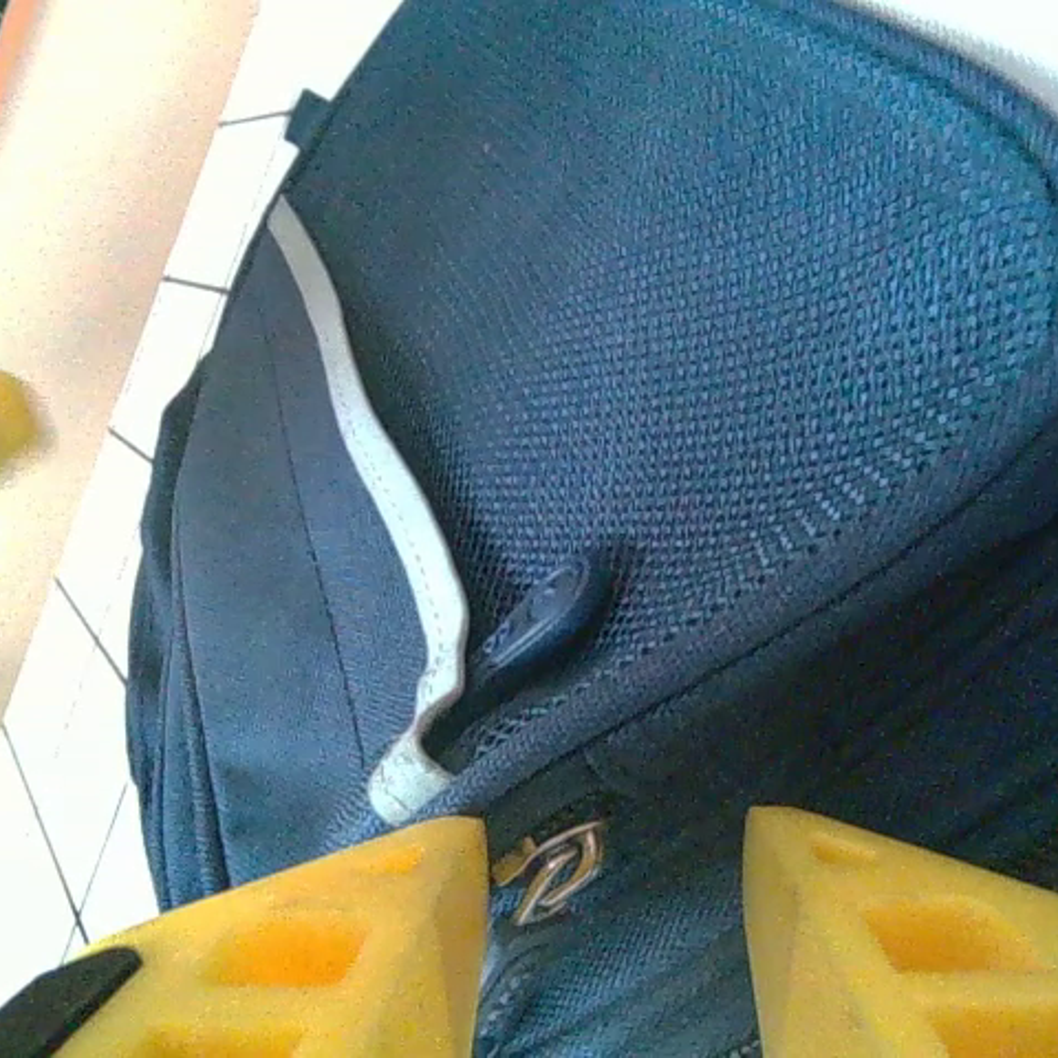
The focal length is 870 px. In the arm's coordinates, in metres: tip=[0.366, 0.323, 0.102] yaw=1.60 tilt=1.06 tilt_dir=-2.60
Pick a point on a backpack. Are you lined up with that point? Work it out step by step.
Backpack: at (697, 424)
Going straight down, the gripper lands at: (708, 864)
Offset right in the picture ≈ 0.011 m
Offset up in the picture ≈ 0.050 m
Picture right, in the arm's axes = (cos(yaw), sin(yaw)) = (cos(1.60), sin(1.60)) = (-0.029, 1.000)
Picture up, in the arm's axes = (-sin(yaw), cos(yaw)) = (-1.000, -0.029)
Move = offset right × picture right + offset up × picture up = 0.011 × (-0.029, 1.000) + 0.050 × (-1.000, -0.029) = (-0.050, 0.010) m
Target = tip + move = (0.366, 0.323) + (-0.050, 0.010) = (0.316, 0.333) m
Length of the move = √((-0.050)² + 0.010²) = 0.051 m
Lined up (within 0.02 m)? 0.051 ≥ 0.02, so no
